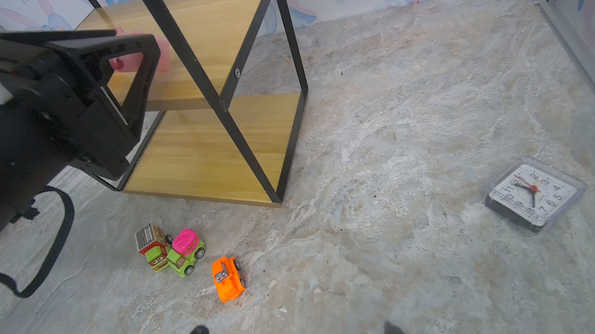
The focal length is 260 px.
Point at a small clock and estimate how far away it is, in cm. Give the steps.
Location: (535, 191)
Edge pixels: (513, 224), (551, 166)
Apparent span = √((551 − 513)² + (224 − 166)²) = 69 px
Physical span ≈ 6.9 cm
Depth = focal length × physical span / apparent span = 260 × 6.9 / 69 = 26.0 cm
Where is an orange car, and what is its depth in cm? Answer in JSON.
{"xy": [229, 282], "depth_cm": 29.3}
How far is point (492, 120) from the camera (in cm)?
33.6
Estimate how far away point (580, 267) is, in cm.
24.0
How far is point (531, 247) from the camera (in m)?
0.257
